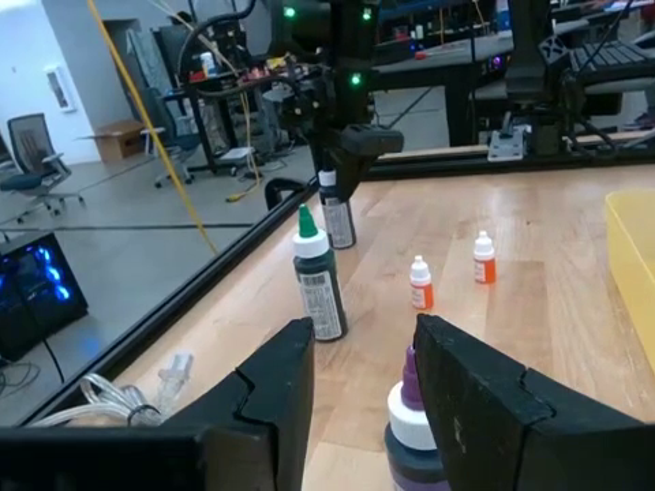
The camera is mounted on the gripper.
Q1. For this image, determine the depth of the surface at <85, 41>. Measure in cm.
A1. It's about 499.2 centimeters away.

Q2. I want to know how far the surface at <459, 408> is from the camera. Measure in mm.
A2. About 79 millimeters from the camera.

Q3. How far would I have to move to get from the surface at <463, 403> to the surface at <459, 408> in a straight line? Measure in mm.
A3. About 2 millimeters.

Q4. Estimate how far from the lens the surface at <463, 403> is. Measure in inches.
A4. 3.0 inches, roughly.

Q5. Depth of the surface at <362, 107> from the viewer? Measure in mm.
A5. It's 466 millimeters away.

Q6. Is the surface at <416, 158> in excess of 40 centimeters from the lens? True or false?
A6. true

